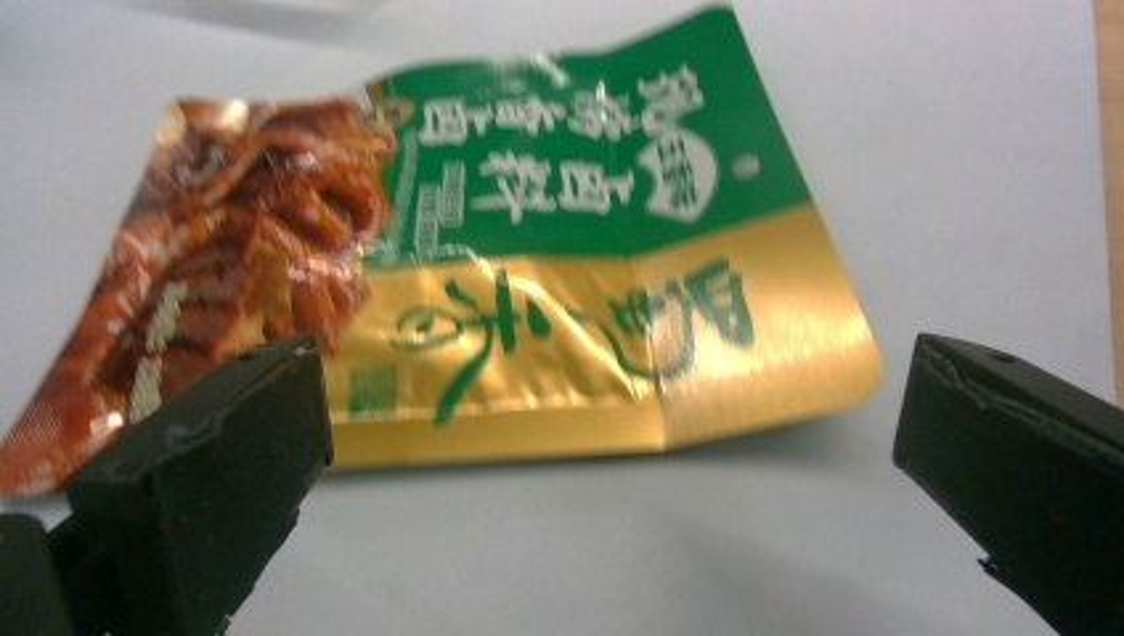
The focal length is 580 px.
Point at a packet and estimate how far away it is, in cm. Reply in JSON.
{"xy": [584, 298], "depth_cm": 16.8}
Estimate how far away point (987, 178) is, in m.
0.201
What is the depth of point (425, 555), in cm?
14.5
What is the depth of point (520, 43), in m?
0.273
